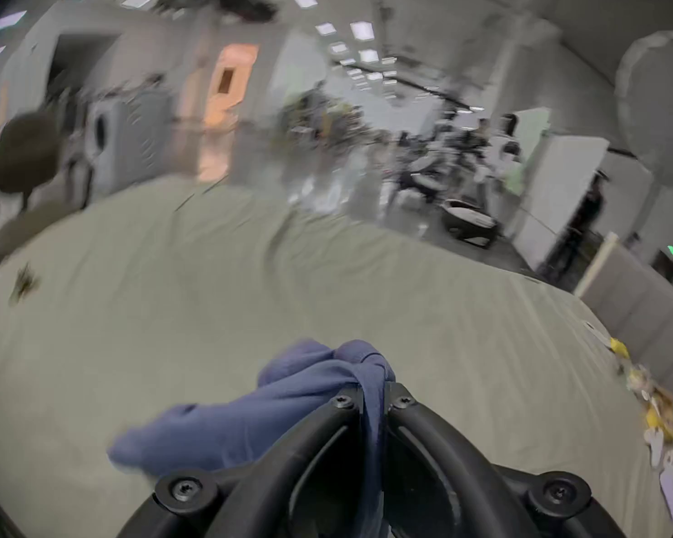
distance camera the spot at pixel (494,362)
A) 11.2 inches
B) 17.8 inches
B
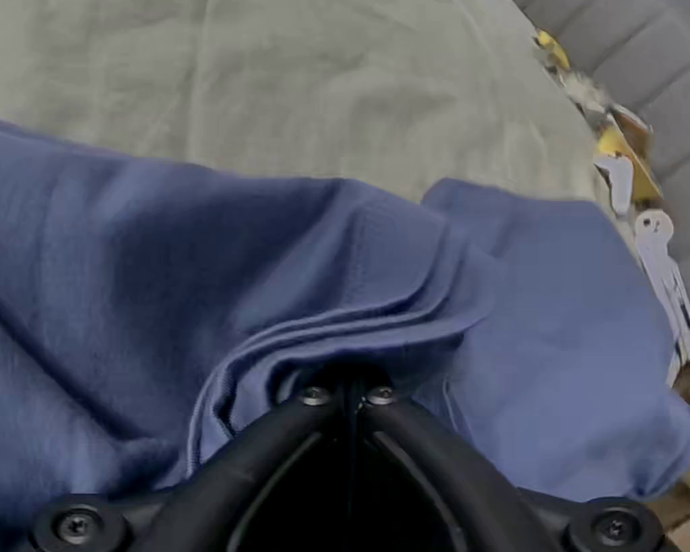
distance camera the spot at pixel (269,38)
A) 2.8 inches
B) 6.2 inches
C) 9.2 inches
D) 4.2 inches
B
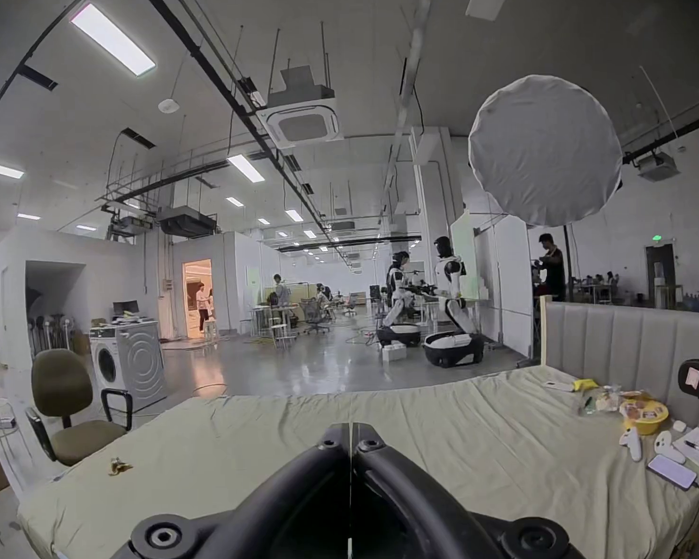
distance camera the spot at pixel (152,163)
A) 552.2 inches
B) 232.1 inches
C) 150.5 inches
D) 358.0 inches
B
